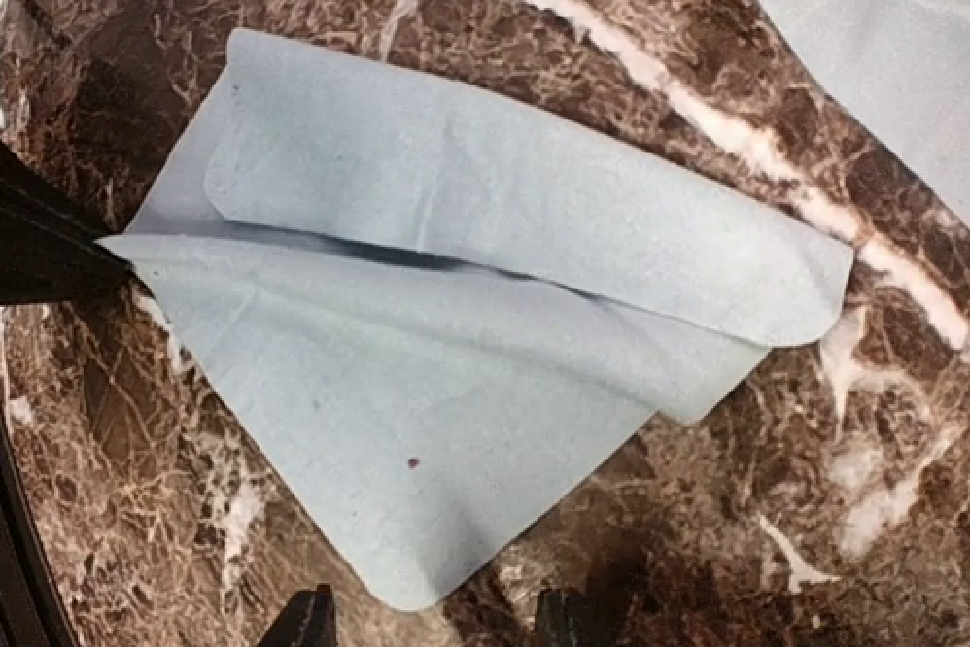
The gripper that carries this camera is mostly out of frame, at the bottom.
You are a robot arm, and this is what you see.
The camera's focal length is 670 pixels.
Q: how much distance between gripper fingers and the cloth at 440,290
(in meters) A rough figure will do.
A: 0.06 meters.
